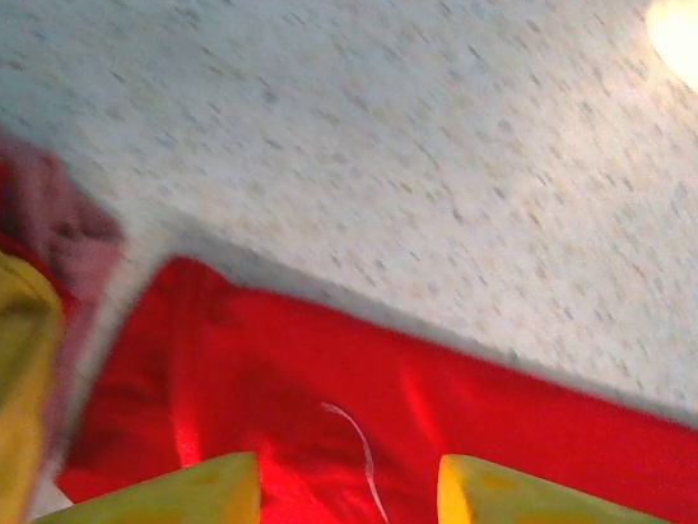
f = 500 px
Is the fingertip distance to the red cloth at (220, 369) shorter than 6 in? Write 1 for yes and 0 for no.
=> 1
